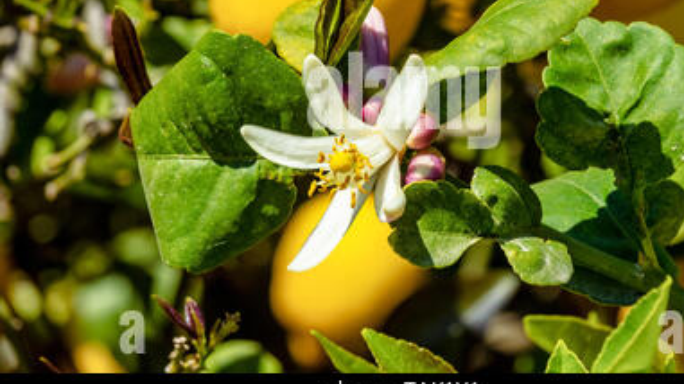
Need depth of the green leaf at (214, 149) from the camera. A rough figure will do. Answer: Estimated at 31 cm.
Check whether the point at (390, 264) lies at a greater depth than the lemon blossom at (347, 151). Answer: Yes
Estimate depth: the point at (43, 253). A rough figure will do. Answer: The depth is 54 cm.
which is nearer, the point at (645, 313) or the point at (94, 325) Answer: It looks like the point at (645, 313) is nearer.
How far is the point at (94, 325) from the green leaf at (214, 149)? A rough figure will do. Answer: Somewhere around 21 cm.
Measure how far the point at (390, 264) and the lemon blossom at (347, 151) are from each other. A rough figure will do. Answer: Straight line: 14 cm.
